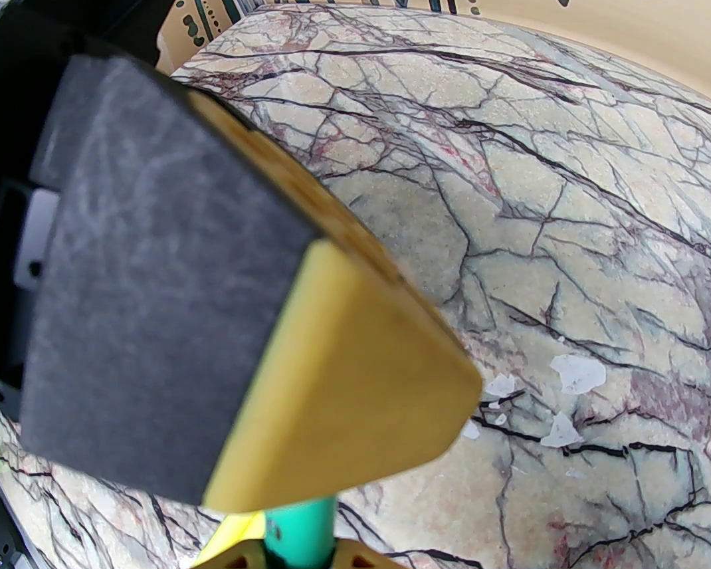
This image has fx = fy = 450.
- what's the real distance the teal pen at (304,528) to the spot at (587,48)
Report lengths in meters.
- 0.521 m or so.
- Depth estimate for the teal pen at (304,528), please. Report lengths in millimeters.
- Maybe 74 mm.
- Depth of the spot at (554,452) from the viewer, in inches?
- Somewhere near 8.4 in.
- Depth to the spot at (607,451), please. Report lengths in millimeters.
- 204 mm from the camera.
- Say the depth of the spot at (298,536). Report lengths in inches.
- Roughly 2.9 in.
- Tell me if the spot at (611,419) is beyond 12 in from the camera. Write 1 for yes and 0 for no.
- 0
